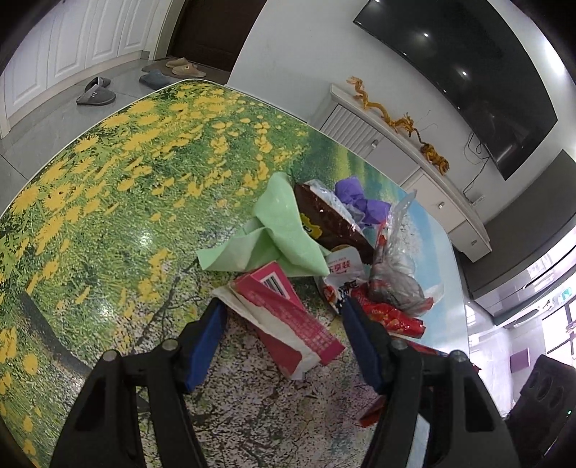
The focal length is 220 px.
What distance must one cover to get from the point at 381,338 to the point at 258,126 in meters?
0.272

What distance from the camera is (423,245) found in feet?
0.963

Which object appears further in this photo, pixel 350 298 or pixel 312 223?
pixel 312 223

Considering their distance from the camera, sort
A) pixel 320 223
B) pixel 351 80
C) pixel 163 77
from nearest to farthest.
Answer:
1. pixel 320 223
2. pixel 351 80
3. pixel 163 77

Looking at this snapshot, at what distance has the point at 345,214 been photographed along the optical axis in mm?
173

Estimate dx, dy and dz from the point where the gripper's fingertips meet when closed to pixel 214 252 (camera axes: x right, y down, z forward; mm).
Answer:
(-45, -28, 8)

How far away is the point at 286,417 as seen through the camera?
105 millimetres

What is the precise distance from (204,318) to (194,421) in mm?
65

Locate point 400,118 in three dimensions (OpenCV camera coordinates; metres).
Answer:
(0.715, -0.766, 1.070)

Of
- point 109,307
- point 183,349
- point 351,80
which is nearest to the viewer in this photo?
point 183,349

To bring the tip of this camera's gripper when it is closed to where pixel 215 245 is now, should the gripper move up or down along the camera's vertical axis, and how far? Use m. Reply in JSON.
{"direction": "up", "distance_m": 0.033}

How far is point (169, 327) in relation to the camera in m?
0.108

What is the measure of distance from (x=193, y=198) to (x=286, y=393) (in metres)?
0.154

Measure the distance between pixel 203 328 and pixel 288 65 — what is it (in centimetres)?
141.0

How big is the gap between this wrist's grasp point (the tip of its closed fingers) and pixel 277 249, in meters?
0.032

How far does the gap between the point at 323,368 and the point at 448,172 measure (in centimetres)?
173.9

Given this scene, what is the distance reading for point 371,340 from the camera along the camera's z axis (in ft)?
0.258

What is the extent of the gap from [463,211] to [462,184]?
311 millimetres

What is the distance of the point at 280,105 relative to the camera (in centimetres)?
121.6

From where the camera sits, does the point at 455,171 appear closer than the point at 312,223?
No

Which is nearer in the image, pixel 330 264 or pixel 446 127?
pixel 330 264

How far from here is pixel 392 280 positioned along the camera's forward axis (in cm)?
16.5

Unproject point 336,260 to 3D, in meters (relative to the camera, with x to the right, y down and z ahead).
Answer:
(0.034, 0.011, 0.145)

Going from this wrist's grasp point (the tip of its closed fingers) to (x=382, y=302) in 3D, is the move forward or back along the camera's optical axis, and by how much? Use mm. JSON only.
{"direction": "forward", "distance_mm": 30}

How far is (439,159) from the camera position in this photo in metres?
1.090

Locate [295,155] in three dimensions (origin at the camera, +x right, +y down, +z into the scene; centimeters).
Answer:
(1.3, -10.6, 25.4)

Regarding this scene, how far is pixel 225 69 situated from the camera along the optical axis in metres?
1.479
